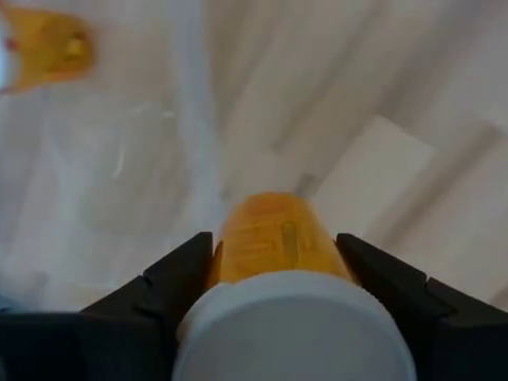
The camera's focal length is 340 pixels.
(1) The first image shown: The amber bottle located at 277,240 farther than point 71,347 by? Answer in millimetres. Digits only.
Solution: 45
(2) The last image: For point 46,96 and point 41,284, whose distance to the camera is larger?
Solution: point 41,284
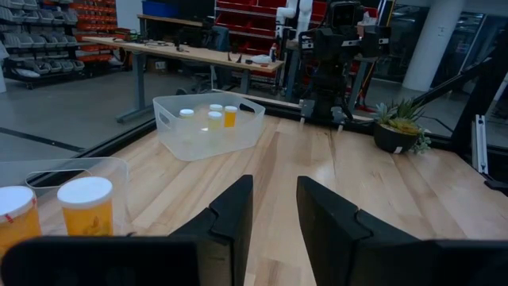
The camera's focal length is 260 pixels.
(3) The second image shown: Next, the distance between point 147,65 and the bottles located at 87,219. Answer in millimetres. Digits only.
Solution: 5428
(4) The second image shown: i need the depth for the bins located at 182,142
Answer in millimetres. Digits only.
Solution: 444
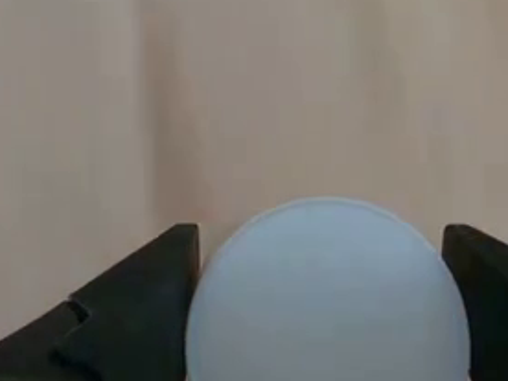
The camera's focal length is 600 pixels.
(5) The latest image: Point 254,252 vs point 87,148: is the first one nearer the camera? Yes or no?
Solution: Yes.
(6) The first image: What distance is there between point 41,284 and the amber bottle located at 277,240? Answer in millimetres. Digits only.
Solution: 290
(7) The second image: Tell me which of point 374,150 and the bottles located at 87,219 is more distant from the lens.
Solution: point 374,150
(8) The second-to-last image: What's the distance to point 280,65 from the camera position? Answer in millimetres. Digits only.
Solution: 2454
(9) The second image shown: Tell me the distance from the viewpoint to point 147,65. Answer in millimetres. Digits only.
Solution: 5027
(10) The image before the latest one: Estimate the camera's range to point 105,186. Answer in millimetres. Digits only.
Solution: 254
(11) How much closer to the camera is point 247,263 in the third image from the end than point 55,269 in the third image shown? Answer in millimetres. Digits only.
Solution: 79
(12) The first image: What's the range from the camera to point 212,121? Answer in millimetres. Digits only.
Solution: 210
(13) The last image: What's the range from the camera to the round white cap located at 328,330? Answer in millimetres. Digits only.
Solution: 89
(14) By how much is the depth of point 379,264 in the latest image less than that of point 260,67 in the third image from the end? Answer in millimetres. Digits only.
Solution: 103
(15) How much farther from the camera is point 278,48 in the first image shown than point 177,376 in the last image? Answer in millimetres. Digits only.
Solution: 97
